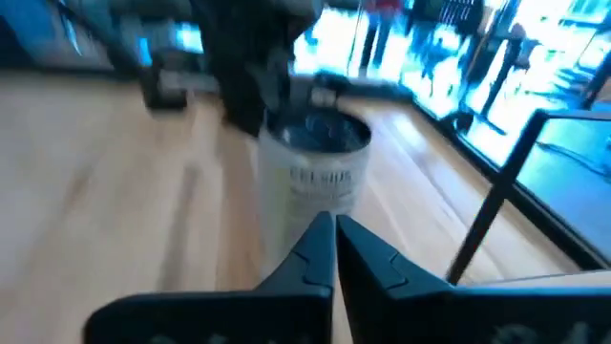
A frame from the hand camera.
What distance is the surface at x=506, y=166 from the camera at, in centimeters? The depth is 16.8 cm.
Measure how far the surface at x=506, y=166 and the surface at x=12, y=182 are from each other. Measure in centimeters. Just about 41.8 cm.
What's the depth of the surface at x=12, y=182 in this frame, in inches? The depth is 11.7 in.
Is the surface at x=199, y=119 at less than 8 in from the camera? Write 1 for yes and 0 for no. 0
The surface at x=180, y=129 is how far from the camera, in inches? 16.8 in from the camera.
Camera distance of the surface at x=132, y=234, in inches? That's 10.7 in.
